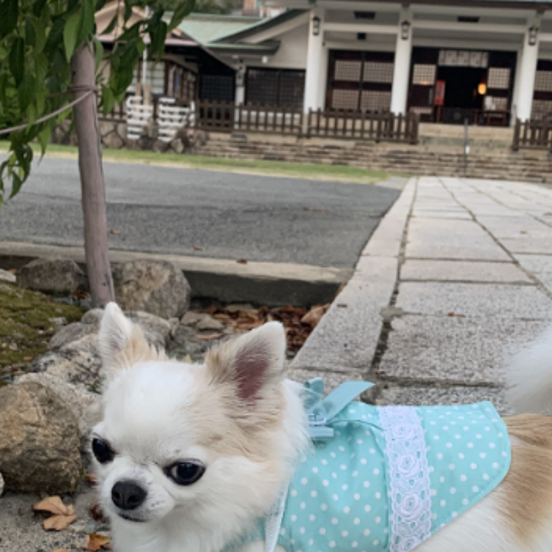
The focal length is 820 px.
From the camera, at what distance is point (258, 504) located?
1.23m

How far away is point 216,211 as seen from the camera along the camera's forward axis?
9317 millimetres

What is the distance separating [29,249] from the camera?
5.43 metres

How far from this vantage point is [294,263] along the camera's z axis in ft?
19.0

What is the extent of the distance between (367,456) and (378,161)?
85.5 feet

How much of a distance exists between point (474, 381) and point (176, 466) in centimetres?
201

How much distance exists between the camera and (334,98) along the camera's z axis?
109 ft

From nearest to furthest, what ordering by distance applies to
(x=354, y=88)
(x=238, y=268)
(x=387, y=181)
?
(x=238, y=268) → (x=387, y=181) → (x=354, y=88)

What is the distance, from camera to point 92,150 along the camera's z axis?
12.6 ft

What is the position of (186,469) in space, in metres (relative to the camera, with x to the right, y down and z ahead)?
(-0.13, 0.29, 1.19)

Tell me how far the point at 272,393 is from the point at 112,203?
836cm

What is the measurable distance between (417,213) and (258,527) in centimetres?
930

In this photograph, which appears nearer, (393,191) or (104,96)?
(104,96)

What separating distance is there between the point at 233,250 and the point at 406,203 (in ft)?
19.6

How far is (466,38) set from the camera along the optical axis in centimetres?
3262

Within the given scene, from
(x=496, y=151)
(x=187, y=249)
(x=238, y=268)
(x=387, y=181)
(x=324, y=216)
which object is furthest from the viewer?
(x=496, y=151)

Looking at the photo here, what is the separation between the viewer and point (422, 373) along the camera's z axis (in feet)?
10.0

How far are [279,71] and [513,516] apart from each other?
33.6 metres

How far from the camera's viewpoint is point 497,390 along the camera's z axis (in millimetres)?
2880

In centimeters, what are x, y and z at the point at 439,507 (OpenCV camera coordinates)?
(26, 37, 128)

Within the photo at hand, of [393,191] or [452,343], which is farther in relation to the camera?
[393,191]

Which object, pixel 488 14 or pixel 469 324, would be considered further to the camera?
pixel 488 14

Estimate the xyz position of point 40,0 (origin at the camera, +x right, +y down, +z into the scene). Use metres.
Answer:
(-0.76, -0.88, 2.72)
